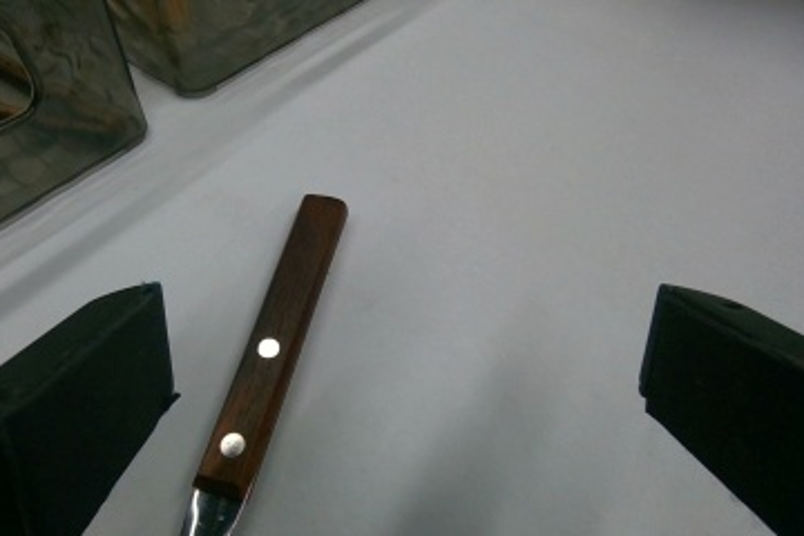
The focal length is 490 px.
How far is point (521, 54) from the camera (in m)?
0.250
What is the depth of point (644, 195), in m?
0.193
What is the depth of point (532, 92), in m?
0.230
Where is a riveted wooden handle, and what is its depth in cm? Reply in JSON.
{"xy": [228, 470], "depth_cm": 11.5}
